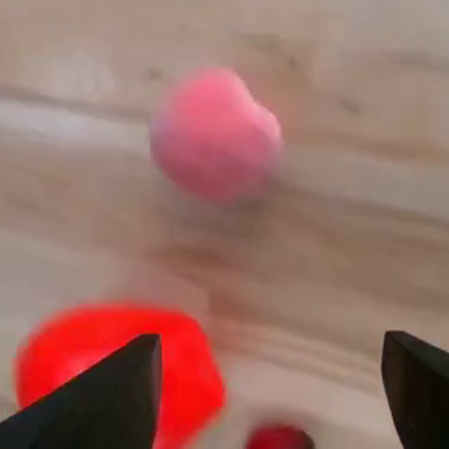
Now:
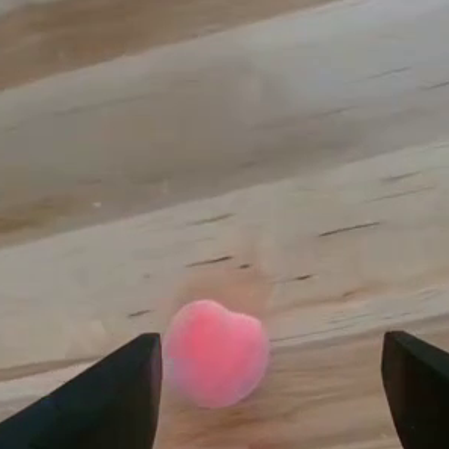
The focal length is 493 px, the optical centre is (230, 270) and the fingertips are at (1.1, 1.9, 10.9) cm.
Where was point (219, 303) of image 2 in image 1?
[245, 83]
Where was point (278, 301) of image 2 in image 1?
[312, 123]
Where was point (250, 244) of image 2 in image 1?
[309, 38]
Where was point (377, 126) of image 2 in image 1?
out of view
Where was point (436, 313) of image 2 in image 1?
out of view
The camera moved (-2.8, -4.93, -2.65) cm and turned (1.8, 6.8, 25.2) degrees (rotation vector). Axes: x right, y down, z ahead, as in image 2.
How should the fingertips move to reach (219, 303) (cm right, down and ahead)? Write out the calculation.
In image 1: (245, 83)
Lens distortion: small
Corrected for the turn = (245, 83) rotated by (-1.8, -6.8, -25.2) degrees = (110, 122)
Shift in y = 122 - 303 = -181 px
Pixels from centre = 122 - 270 = -148 px
Depth = (focal length * move down - pixels from centre * move ahead) / shift = (493 * (-4.93) - (-148) * (-2.65)) / (-181) = (-2430.49 - 392.2) / (-181) = -2822.69 / (-181) = 15.6 cm
Right of the camera = (x - centre x) * depth / focal length = (219 - 230) * 15.6 / 493 = -0.3 cm
Down from the camera = (y - centre y) * depth / focal length = (303 - 270) * 15.6 / 493 = 1.0 cm
From the fingertips = (right, down, depth) - fingertips = (-0.3, 1.0, 15.6) - (1.1, 1.9, 10.9) = (-1.4, -0.9, 4.7) cm
If I closed now, would that point be between the fingertips? no
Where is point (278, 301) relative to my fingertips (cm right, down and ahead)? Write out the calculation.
In image 1: (312, 123)
Lens distortion: small
Corrected for the turn = (312, 123) rotated by (-1.8, -6.8, -25.2) degrees = (188, 132)
Shift in y = 132 - 301 = -169 px
Pixels from centre = 132 - 270 = -138 px
Depth = (focal length * move down - pixels from centre * move ahead) / shift = (493 * (-4.93) - (-138) * (-2.65)) / (-169) = (-2430.49 - 365.7) / (-169) = -2796.19 / (-169) = 16.5 cm
Right of the camera = (x - centre x) * depth / focal length = (278 - 230) * 16.5 / 493 = 1.6 cm
Down from the camera = (y - centre y) * depth / focal length = (301 - 270) * 16.5 / 493 = 1.0 cm
From the fingertips = (right, down, depth) - fingertips = (1.6, 1.0, 16.5) - (1.1, 1.9, 10.9) = (0.5, -0.9, 5.6) cm
If I closed now, would that point be between the fingertips? no
